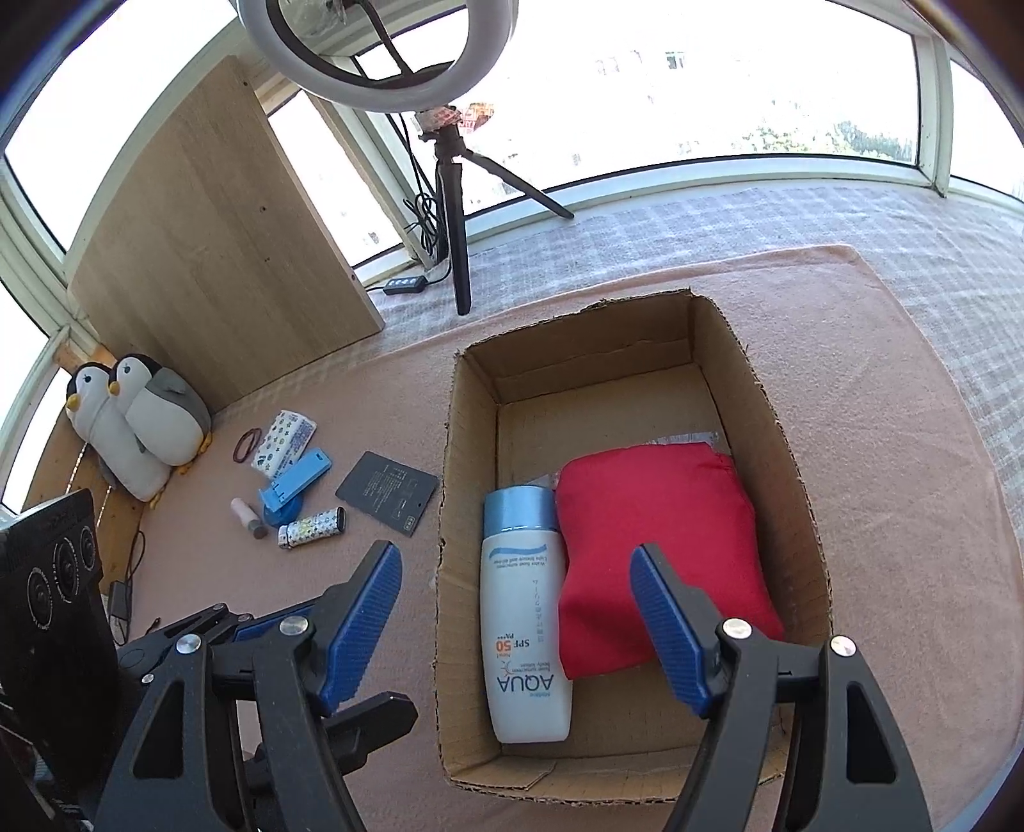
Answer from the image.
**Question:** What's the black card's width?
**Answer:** approx. 1.9 in

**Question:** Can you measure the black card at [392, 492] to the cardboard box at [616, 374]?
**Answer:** approx. 7.6 in

